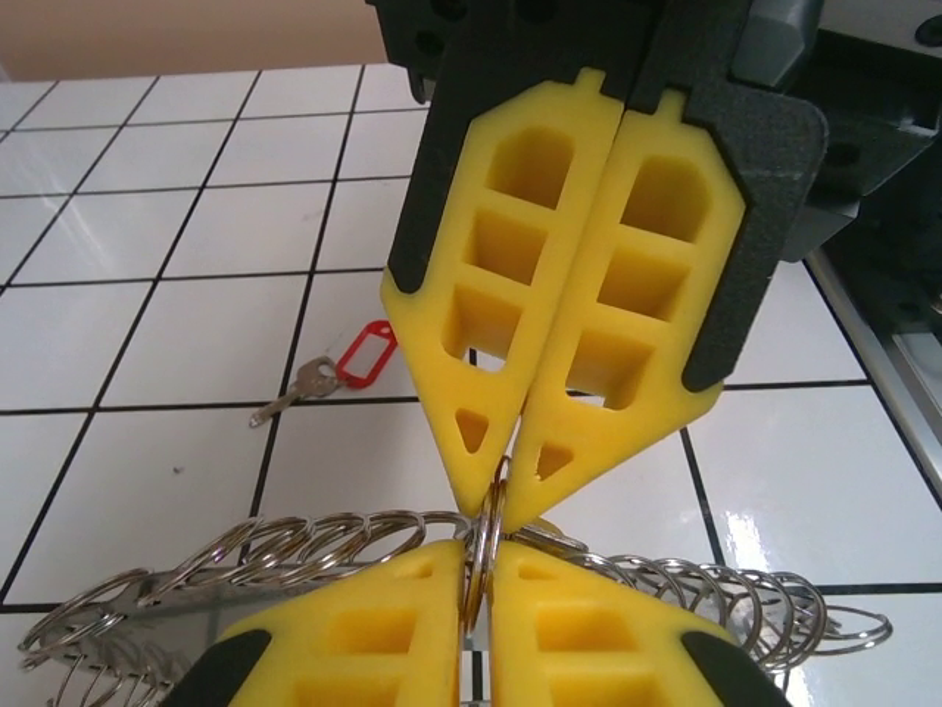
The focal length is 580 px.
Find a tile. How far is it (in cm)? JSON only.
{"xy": [802, 467], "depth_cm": 26.2}
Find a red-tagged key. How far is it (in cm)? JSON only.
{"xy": [377, 335], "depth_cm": 32.7}
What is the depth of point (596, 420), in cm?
8.5
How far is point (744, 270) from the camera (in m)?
0.079
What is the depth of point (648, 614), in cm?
6.8
